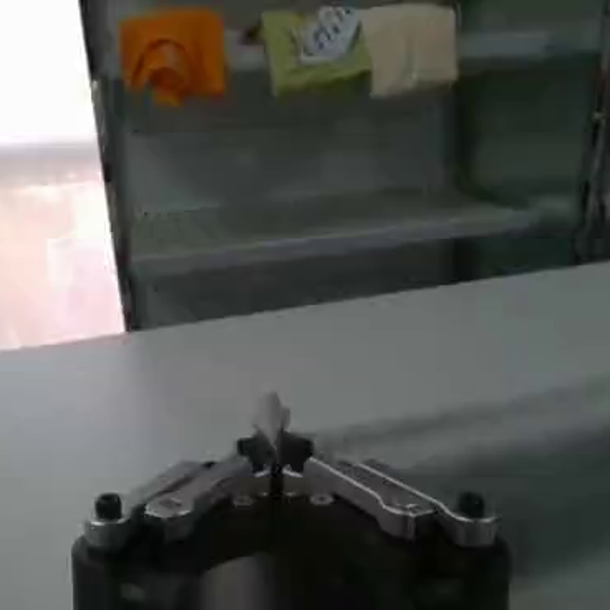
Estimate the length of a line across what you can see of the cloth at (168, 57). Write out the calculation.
Real size ≈ 17.7 cm
Edges: (121, 60), (222, 54)
Size in the image = √((222 - 121)² + (60 - 54)²) = 101 px
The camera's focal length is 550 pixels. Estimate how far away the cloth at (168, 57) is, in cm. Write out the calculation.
Distance = focal length × real size / size in the image = 550 × 17.7 / 101 = 96.4 cm
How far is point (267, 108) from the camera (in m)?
1.388
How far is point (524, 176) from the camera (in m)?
1.278
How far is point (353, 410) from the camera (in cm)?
37.5
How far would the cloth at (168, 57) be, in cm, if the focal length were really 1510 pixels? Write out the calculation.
Distance = focal length × real size / size in the image = 1510 × 17.7 / 101 = 264.6 cm
